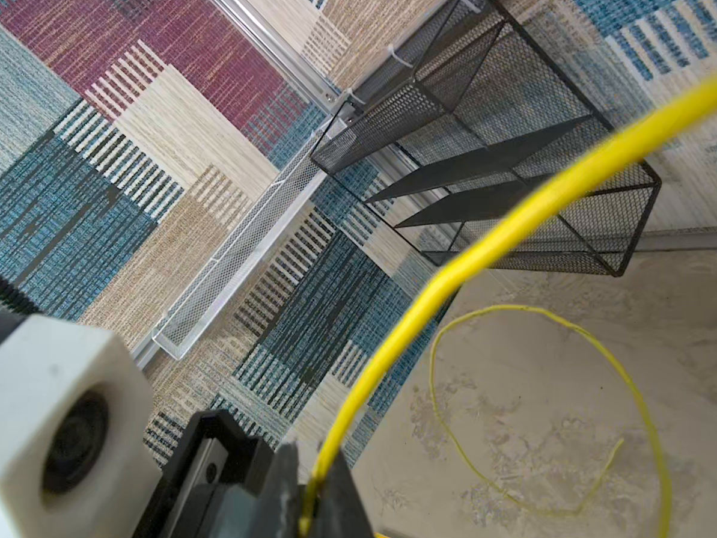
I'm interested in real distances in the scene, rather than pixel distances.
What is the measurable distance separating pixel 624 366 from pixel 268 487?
0.510 m

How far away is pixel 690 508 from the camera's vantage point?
1.235 ft

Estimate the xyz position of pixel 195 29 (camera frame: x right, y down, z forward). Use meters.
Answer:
(-0.293, -0.402, 0.668)

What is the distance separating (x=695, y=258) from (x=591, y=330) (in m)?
0.129

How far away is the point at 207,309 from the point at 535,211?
628mm

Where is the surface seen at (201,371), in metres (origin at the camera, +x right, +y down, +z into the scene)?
(-0.274, 0.164, 0.687)

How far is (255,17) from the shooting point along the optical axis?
2.239ft

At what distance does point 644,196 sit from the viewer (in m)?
0.492

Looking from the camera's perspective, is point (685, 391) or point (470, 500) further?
point (470, 500)

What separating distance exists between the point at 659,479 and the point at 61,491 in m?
0.476

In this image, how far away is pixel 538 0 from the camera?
0.424 m

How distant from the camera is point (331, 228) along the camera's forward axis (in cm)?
78.1

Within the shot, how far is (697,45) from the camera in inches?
15.32

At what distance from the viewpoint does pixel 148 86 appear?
0.638 metres

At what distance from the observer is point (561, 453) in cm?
47.9

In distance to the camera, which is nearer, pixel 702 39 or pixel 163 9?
pixel 702 39

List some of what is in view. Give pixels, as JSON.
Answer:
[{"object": "black mesh shelf", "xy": [476, 173]}]

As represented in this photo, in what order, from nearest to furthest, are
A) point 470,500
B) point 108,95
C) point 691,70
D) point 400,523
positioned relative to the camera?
1. point 691,70
2. point 470,500
3. point 400,523
4. point 108,95
